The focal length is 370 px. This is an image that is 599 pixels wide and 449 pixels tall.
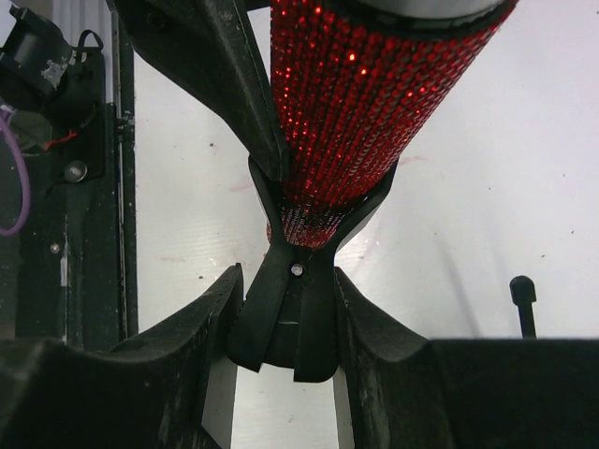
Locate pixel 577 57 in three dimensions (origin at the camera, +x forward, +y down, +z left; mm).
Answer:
(466, -217, -353)

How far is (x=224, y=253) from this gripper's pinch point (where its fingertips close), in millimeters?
298

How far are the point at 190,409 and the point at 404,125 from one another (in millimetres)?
74

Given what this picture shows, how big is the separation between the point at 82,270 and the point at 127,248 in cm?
5.9

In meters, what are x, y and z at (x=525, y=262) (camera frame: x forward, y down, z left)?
(0.405, 0.040, -0.248)

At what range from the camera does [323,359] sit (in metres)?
0.10

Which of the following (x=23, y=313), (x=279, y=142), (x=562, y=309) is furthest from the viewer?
(x=23, y=313)

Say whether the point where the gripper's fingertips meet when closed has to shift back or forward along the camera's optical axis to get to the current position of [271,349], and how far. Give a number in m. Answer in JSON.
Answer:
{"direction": "back", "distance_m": 0.041}

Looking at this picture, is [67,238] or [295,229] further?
[67,238]

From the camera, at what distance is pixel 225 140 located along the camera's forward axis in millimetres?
473

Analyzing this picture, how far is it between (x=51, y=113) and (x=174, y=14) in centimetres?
44.6

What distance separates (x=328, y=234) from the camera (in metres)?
0.14

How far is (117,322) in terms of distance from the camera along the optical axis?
1.381 feet

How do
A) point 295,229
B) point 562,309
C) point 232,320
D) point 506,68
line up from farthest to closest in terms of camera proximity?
point 506,68 > point 562,309 > point 295,229 > point 232,320

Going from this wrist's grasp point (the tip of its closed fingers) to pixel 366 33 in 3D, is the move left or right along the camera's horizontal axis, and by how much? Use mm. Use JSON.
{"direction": "right", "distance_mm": 16}

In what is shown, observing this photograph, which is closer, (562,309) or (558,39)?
(562,309)

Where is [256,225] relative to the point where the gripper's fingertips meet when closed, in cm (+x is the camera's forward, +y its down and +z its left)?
(29.1, -2.0, 4.8)

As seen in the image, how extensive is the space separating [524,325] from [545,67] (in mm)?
364

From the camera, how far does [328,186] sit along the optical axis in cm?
10.6

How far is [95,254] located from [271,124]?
17.14 inches

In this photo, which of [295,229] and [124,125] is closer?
[295,229]

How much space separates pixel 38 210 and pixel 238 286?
466 mm

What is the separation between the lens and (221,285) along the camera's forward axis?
0.12m

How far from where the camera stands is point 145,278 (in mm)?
433

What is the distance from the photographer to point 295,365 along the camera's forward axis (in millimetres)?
105

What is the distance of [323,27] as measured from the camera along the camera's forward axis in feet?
0.20

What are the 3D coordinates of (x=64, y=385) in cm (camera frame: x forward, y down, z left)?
(3.9, 1.7, 2.6)
